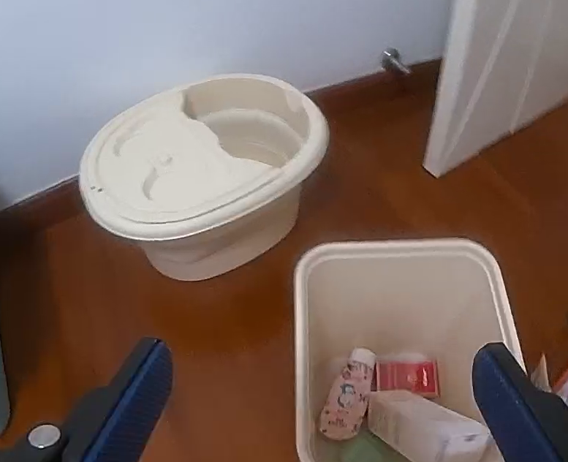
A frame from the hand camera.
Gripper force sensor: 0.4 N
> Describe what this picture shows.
A gripper is held over a cream bin containing a bottle and small packages, with an oval cream tub nearby on a reddish-brown floor by a pale wall.
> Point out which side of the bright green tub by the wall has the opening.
The tub by the wall is cream, not green, and its opening is on the right.
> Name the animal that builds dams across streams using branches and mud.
The beaver
> So how far away from us is the pink bottle at (348, 393) in this picture (cm)? No need to be exact.
Roughly 57 cm.
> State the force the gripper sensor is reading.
0.4 N
